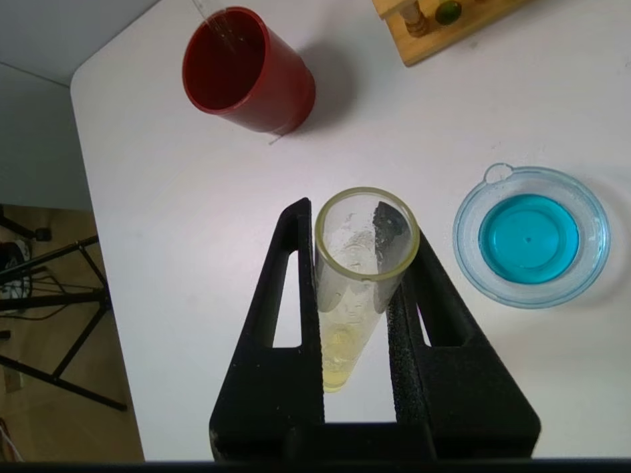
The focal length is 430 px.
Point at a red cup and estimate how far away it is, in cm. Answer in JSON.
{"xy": [261, 78], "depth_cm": 30.4}
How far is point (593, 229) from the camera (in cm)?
28.0
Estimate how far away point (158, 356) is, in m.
0.457
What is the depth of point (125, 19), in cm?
50.1
